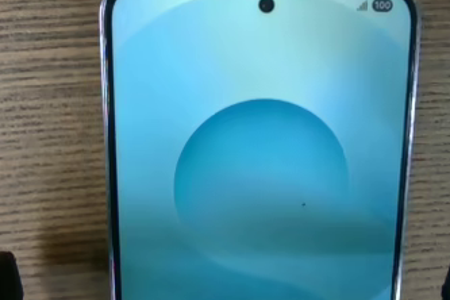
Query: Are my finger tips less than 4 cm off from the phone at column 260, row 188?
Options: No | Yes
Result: Yes
